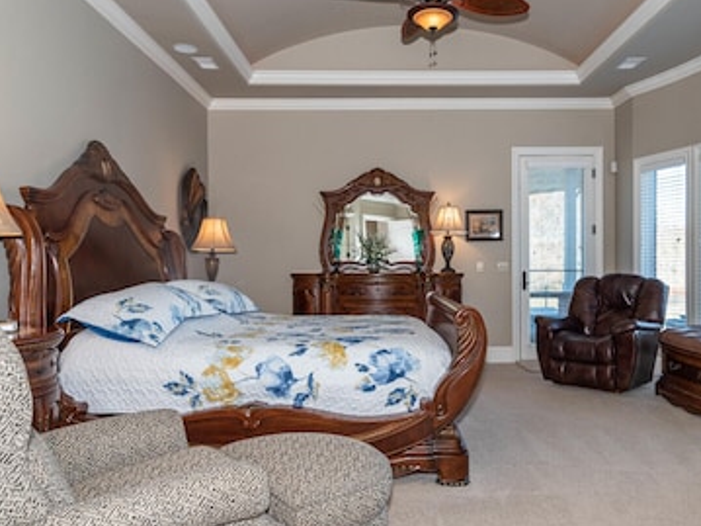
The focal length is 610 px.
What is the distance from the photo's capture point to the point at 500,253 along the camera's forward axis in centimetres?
650

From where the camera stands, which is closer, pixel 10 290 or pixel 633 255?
pixel 10 290

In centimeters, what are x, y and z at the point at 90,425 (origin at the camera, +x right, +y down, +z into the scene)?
(-88, 56, 220)

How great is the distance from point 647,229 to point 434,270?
7.17ft

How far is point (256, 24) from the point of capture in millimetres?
5268

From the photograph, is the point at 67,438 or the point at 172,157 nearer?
the point at 67,438

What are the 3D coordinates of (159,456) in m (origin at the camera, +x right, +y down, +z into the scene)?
(-0.65, 0.66, 2.16)

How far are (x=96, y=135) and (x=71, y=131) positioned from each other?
0.30 meters

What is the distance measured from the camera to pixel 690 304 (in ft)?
17.5

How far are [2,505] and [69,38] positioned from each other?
10.4 feet

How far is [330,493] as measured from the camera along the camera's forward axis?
1.98 m

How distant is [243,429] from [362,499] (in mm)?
1149

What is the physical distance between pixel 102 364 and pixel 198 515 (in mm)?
1746

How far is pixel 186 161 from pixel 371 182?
6.05ft

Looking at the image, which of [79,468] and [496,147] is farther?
[496,147]

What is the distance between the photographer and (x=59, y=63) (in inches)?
146

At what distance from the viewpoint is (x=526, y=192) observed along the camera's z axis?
648 cm

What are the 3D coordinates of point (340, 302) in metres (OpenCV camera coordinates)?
(-0.08, 0.40, 6.33)

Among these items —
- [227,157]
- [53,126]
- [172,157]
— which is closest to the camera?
[53,126]

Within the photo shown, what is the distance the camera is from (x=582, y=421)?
4.11m

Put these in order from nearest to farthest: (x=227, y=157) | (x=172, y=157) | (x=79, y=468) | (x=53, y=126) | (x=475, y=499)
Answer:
(x=79, y=468), (x=475, y=499), (x=53, y=126), (x=172, y=157), (x=227, y=157)

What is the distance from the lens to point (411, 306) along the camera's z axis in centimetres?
626

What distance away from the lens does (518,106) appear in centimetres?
646
